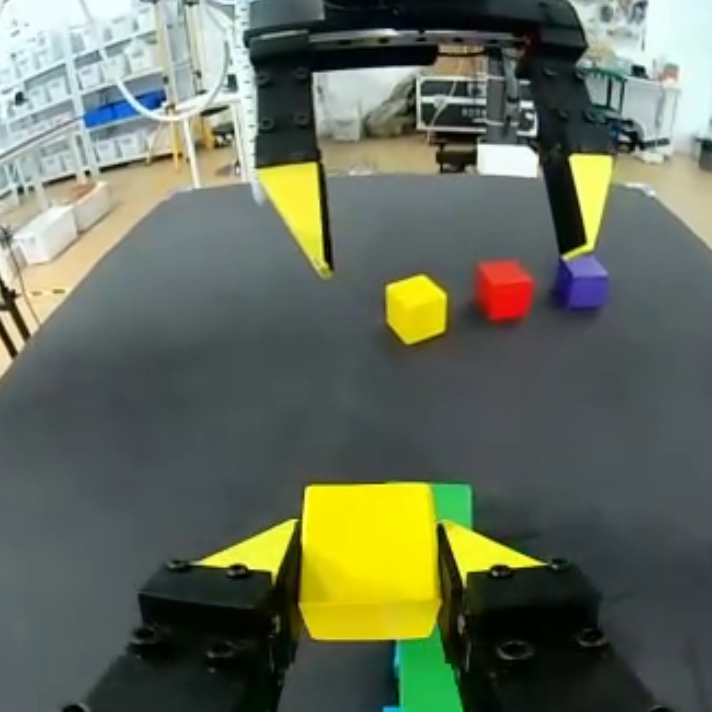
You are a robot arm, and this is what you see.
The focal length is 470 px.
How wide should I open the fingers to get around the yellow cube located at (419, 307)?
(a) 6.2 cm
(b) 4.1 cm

b

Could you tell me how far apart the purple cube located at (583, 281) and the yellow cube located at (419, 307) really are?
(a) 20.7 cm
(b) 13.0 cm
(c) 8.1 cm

b

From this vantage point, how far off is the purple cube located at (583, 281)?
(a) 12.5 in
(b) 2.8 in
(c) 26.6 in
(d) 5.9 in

a

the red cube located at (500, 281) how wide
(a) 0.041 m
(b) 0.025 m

a

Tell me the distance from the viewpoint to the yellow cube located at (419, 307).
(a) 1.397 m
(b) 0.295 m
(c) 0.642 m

b

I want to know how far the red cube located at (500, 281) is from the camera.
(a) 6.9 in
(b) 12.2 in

b

